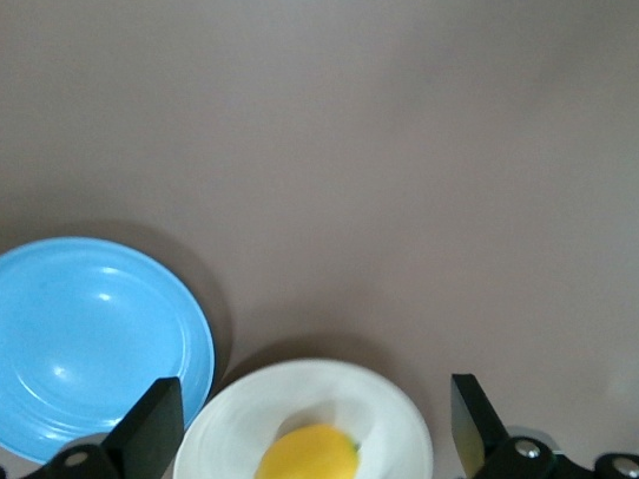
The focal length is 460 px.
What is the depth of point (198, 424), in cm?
37.5
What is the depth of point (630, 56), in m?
0.377
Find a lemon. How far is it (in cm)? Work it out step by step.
Location: (307, 464)
Endpoints: (261, 461), (358, 461)
Span in pixels = 358 - 261 = 97 px
Actual span ≈ 8.1 cm
Depth = focal length × actual span / span in pixels = 460 × 8.1 / 97 = 38.4 cm
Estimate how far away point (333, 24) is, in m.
0.345
